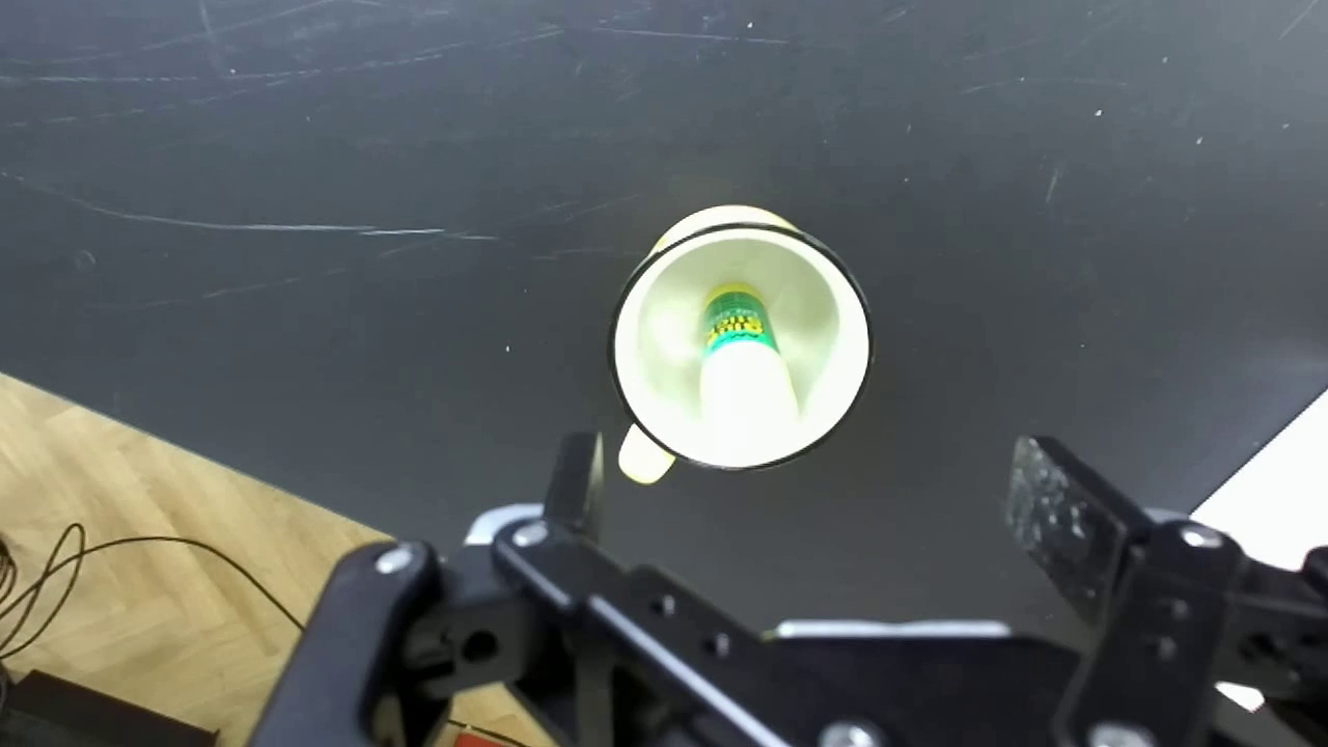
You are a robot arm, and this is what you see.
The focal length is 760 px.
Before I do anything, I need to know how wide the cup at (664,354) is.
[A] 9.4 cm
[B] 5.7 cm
A
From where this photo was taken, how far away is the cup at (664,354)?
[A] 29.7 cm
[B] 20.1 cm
A
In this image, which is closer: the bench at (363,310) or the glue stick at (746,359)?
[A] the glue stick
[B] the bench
A
